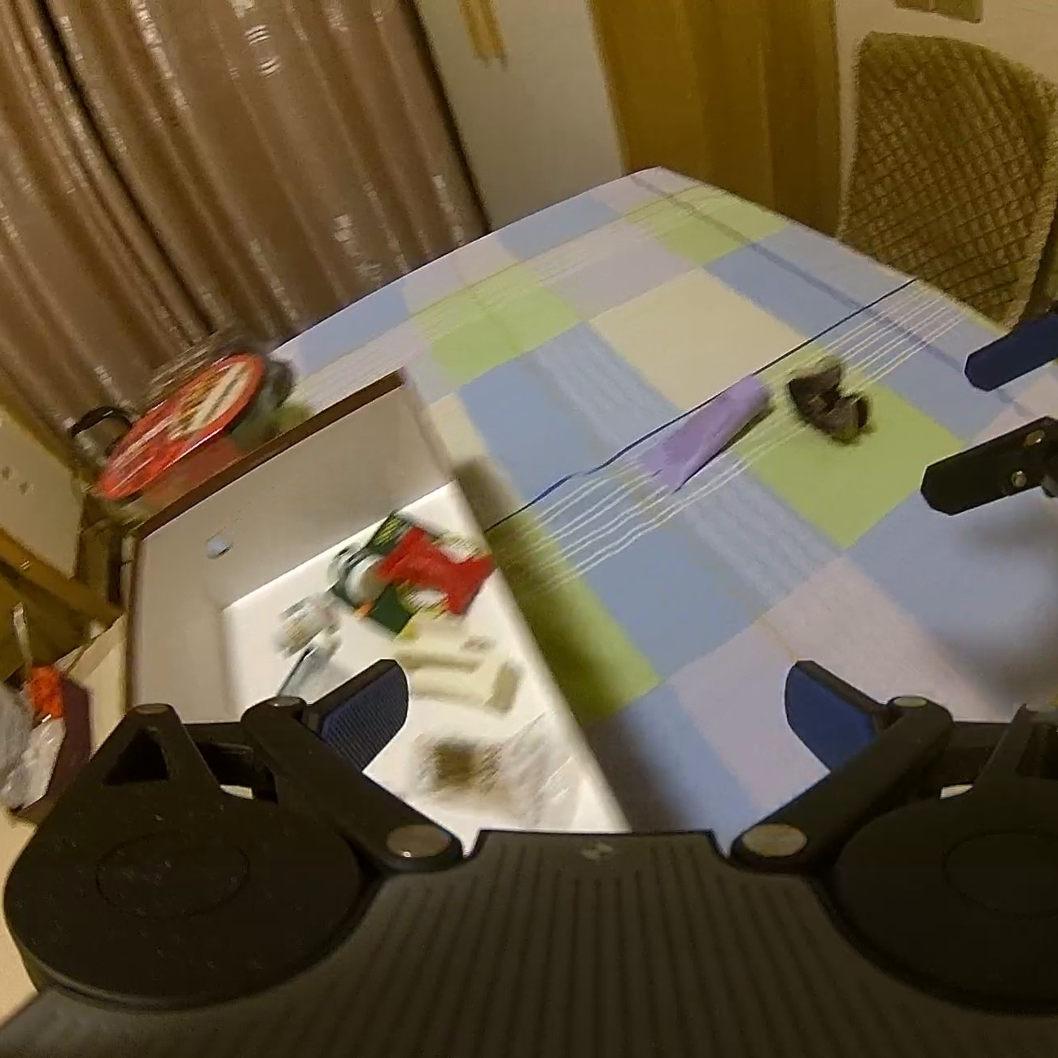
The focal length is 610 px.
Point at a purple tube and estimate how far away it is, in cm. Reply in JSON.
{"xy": [701, 435], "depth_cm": 43.5}
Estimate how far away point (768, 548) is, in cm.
38.3
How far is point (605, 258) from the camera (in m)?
0.65
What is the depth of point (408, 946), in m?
0.04
